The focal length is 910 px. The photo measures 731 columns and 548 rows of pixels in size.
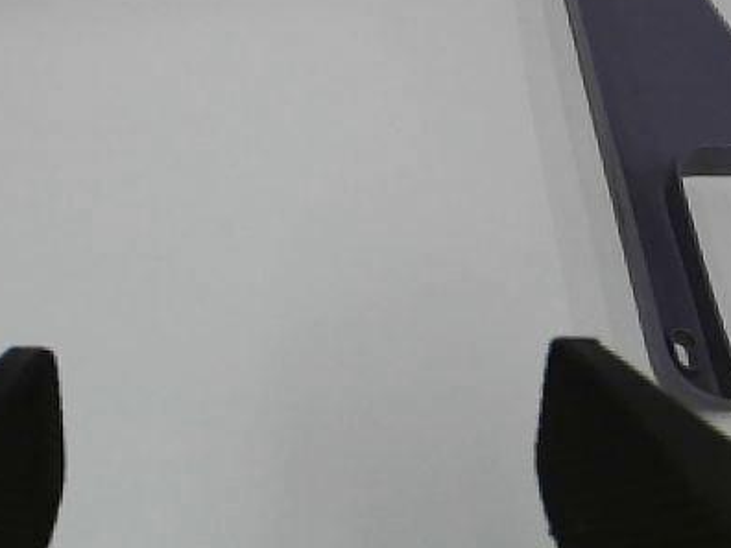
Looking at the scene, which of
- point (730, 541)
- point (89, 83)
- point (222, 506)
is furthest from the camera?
point (89, 83)

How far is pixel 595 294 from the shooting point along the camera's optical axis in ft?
1.441

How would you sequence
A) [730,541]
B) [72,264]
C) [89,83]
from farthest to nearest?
[89,83] → [72,264] → [730,541]

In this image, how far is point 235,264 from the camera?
0.445 meters

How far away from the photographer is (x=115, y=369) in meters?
0.409

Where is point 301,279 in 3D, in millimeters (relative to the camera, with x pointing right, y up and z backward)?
(-31, -3, -439)

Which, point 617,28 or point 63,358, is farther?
point 617,28

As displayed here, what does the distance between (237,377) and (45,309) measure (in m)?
0.101

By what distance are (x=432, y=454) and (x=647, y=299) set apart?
0.403 feet

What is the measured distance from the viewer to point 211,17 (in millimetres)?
557

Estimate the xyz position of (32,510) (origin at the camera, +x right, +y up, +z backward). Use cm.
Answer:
(-3.9, -2.8, -10.9)

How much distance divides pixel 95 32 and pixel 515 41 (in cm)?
25.9

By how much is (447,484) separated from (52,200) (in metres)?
0.245

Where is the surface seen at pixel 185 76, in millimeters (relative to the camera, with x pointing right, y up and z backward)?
(-106, 116, -523)

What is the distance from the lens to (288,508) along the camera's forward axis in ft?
1.229

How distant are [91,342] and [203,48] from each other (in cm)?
20.9

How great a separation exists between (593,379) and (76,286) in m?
0.366

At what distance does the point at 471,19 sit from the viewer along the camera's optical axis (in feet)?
1.830

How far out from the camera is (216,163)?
19.03 inches

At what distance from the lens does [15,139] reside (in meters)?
0.492

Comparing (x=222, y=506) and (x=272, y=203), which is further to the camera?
(x=272, y=203)

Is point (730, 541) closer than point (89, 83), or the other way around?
point (730, 541)

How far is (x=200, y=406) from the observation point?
1.310 ft
